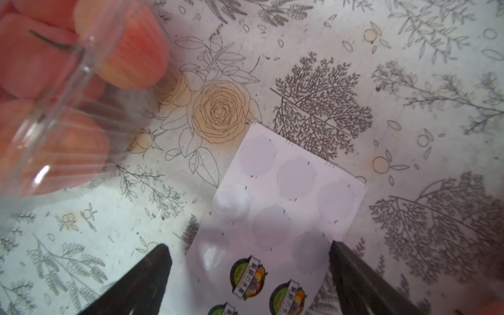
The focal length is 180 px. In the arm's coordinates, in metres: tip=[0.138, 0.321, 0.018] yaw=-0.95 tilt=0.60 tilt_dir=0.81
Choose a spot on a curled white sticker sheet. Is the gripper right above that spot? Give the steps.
Curled white sticker sheet: at (287, 200)
Spot straight below the gripper: (252, 248)
Offset right in the picture ≈ 0.021 m
Offset up in the picture ≈ 0.026 m
Picture right, in the arm's axes = (cos(yaw), sin(yaw)) = (cos(-0.95), sin(-0.95)) = (0.582, -0.813)
Picture up, in the arm's axes = (-sin(yaw), cos(yaw)) = (0.813, 0.582)
Move = offset right × picture right + offset up × picture up = 0.021 × (0.582, -0.813) + 0.026 × (0.813, 0.582) = (0.033, -0.002) m
Goal = tip + move = (0.138, 0.321) + (0.033, -0.002) = (0.171, 0.319) m
Distance to move = √(0.033² + (-0.002)²) = 0.033 m
Lined up (within 0.02 m)? 0.033 ≥ 0.02, so no
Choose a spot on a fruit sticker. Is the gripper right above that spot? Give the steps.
Fruit sticker: at (247, 276)
Spot straight below the gripper: (252, 248)
Offset right in the picture ≈ -0.002 m
Offset up in the picture ≈ -0.015 m
Picture right, in the arm's axes = (cos(yaw), sin(yaw)) = (cos(-0.95), sin(-0.95)) = (0.582, -0.813)
Picture up, in the arm's axes = (-sin(yaw), cos(yaw)) = (0.813, 0.582)
Move = offset right × picture right + offset up × picture up = -0.002 × (0.582, -0.813) + (-0.015) × (0.813, 0.582) = (-0.013, -0.007) m
Goal = tip + move = (0.138, 0.321) + (-0.013, -0.007) = (0.125, 0.314) m
Distance to move = √((-0.013)² + (-0.007)²) = 0.015 m
Lined up (within 0.02 m)? 0.015 < 0.02, so yes
